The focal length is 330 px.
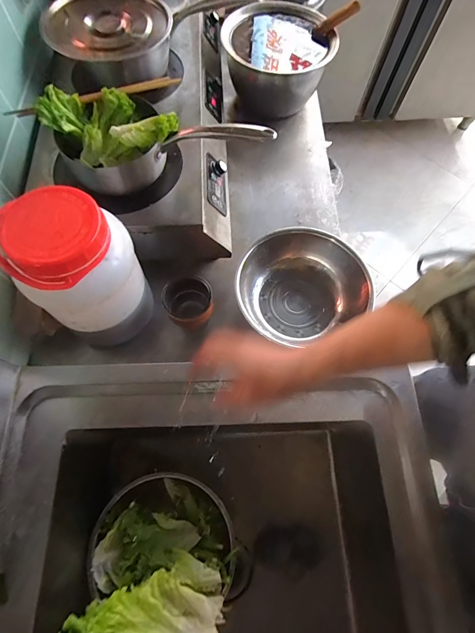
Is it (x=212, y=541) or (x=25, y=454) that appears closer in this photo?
(x=25, y=454)

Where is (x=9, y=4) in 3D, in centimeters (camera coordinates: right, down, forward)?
(-39.8, -54.4, 57.9)

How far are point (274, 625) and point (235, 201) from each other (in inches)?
34.99

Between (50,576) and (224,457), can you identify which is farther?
(224,457)

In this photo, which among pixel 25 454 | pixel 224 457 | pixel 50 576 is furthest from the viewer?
pixel 224 457

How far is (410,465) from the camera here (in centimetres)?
49.9

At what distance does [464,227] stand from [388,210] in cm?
37.5

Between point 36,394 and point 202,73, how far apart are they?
758 mm

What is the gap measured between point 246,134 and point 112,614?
0.638 m

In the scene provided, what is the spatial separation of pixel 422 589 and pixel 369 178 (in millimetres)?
1815

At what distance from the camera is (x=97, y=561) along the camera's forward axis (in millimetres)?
585

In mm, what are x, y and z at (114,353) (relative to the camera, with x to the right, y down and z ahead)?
(-245, 75, 662)

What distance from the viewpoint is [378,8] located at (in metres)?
1.250

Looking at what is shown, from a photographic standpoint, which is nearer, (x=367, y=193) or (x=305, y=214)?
(x=305, y=214)

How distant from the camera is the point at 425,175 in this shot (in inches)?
71.17

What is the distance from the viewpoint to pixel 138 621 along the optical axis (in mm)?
331

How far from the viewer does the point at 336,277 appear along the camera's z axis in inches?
26.03

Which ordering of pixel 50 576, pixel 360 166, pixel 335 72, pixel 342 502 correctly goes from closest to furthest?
pixel 50 576
pixel 342 502
pixel 335 72
pixel 360 166

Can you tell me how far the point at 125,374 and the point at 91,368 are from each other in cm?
5.8

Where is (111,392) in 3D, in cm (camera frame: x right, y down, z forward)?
(-20.5, 12.4, 54.2)

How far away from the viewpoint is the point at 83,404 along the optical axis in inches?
21.11

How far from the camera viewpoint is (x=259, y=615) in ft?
2.139

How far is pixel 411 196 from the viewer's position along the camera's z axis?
178.8cm
